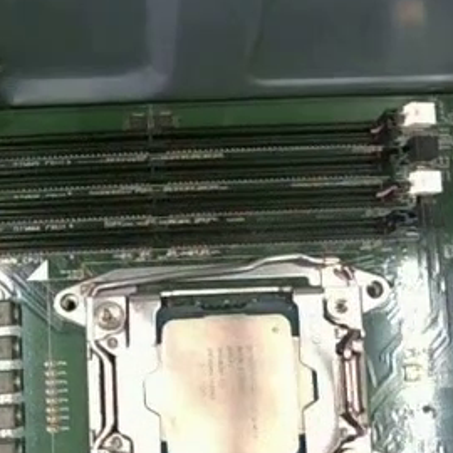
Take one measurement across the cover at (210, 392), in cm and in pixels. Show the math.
Actual span ≈ 8.2 cm
Edge pixels: (90, 403), (366, 379)
Apparent span = sqrt((366 - 90)^2 + (403 - 379)^2) = 277 px
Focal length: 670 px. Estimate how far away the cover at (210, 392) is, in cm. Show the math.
Distance from the camera = focal length * actual span / apparent span = 670 * 8.2 / 277 = 19.8 cm
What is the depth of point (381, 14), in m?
0.169
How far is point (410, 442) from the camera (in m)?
0.202
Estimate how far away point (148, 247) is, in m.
0.206
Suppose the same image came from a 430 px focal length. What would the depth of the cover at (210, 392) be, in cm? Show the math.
Distance from the camera = focal length * actual span / apparent span = 430 * 8.2 / 277 = 12.7 cm
